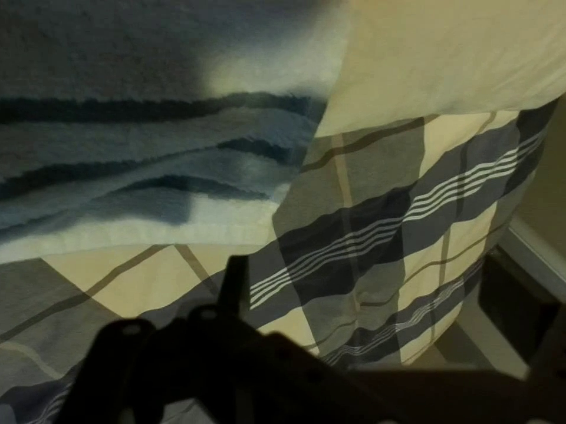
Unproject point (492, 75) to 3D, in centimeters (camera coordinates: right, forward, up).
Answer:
(13.1, 27.0, 8.5)

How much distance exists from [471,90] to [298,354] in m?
0.247

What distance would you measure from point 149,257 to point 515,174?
1.582 ft

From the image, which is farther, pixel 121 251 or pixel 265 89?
pixel 121 251

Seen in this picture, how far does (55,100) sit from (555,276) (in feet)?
5.090

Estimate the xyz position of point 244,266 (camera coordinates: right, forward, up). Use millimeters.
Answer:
(-13, 143, -18)

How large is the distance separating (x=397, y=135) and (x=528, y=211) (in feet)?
4.292

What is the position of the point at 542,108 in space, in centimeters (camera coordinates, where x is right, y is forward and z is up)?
(29.3, 48.7, 11.7)

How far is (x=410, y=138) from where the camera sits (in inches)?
15.52

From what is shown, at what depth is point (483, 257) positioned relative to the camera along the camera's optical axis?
2.399ft

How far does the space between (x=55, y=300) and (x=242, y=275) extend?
25.6cm

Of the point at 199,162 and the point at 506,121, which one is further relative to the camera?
the point at 506,121

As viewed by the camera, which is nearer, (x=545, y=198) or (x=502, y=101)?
(x=502, y=101)

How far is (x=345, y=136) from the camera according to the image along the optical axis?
1.158ft

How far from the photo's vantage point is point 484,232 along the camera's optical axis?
2.156ft

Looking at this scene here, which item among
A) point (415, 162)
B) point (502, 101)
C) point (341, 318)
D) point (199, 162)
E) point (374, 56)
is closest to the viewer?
point (199, 162)

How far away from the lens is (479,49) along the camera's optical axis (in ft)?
0.776

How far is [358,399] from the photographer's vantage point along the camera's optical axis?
0.246 ft

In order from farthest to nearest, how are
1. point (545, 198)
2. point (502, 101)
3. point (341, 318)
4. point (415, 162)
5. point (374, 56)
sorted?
point (545, 198), point (341, 318), point (415, 162), point (502, 101), point (374, 56)

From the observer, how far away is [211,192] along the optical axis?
188mm

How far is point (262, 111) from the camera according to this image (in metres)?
0.169

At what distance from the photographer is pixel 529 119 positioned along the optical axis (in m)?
0.489

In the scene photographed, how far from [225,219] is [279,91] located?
0.065m
